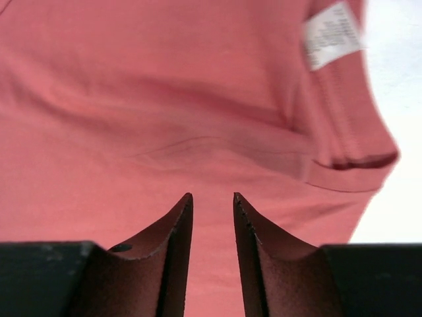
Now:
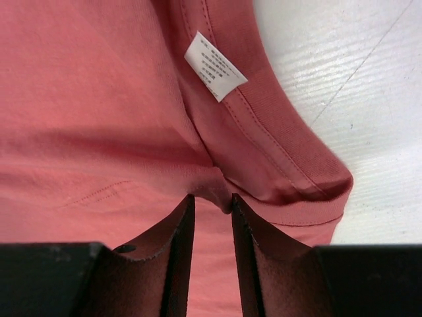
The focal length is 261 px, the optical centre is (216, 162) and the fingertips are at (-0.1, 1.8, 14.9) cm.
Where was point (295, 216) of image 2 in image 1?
[347, 182]
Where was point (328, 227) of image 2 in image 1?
[369, 196]
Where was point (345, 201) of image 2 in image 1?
[386, 174]
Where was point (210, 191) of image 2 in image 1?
[281, 156]
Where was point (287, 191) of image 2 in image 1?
[342, 160]
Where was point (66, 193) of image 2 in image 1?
[142, 143]
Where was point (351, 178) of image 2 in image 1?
[397, 153]
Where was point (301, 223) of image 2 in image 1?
[349, 189]
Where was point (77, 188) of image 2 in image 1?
[155, 138]
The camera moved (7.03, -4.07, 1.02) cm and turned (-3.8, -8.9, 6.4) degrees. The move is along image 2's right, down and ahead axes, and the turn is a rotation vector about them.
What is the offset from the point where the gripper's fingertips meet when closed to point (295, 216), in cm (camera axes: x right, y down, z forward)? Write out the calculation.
In image 1: (347, 182)
Lens distortion: small
With the camera's turn undone = (347, 182) rotated by (3.8, 8.9, -6.4) degrees = (403, 147)
Parallax in x = 403 - 295 = 108 px
Pixels from centre = 403 - 216 = 187 px
Depth = (focal length · move right - pixels from centre · move ahead) / parallax = (261 · 7.03 - 187 · 1.02) / 108 = (1834.83 - 190.74) / 108 = 1644.09 / 108 = 15.2 cm
Right of the camera = (x - centre x) · depth / focal length = (295 - 216) · 15.2 / 261 = 4.6 cm
Down from the camera = (y - centre y) · depth / focal length = (216 - 162) · 15.2 / 261 = 3.1 cm
Offset = (right, down, depth) - fingertips = (4.6, 3.1, 15.2) - (-0.1, 1.8, 14.9) = (4.7, 1.3, 0.3) cm
Would the fingertips close on that exact spot? maybe
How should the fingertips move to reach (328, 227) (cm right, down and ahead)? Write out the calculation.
In image 1: (369, 196)
Lens distortion: small
With the camera's turn undone = (369, 196) rotated by (3.8, 8.9, -6.4) degrees = (431, 160)
Parallax in x = 431 - 328 = 103 px
Pixels from centre = 431 - 216 = 215 px
Depth = (focal length · move right - pixels from centre · move ahead) / parallax = (261 · 7.03 - 215 · 1.02) / 103 = (1834.83 - 219.3) / 103 = 1615.53 / 103 = 15.7 cm
Right of the camera = (x - centre x) · depth / focal length = (328 - 216) · 15.7 / 261 = 6.7 cm
Down from the camera = (y - centre y) · depth / focal length = (227 - 162) · 15.7 / 261 = 3.9 cm
Offset = (right, down, depth) - fingertips = (6.7, 3.9, 15.7) - (-0.1, 1.8, 14.9) = (6.8, 2.1, 0.8) cm
Would the fingertips close on that exact spot? no
